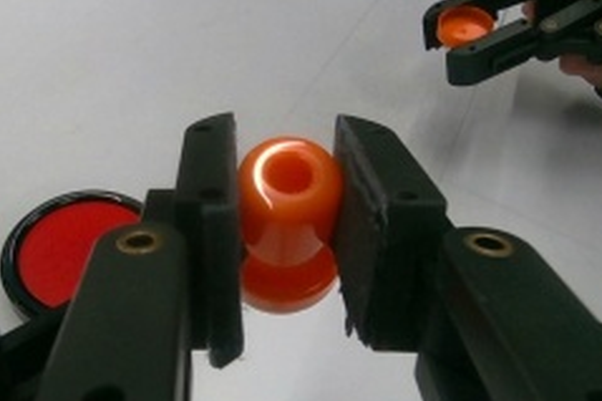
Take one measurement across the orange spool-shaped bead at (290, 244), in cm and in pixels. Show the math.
Real size ≈ 3.4 cm
Edges: (290, 137), (290, 311)
Size in pixels = 311 − 137 = 174 px
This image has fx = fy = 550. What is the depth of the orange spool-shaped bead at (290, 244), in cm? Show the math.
Depth = focal length × real size / size in pixels = 550 × 3.4 / 174 = 10.7 cm
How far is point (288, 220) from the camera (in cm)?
9.7
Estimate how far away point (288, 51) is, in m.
0.356
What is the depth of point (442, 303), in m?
0.076
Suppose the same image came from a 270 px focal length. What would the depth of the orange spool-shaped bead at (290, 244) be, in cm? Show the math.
Depth = focal length × real size / size in pixels = 270 × 3.4 / 174 = 5.3 cm
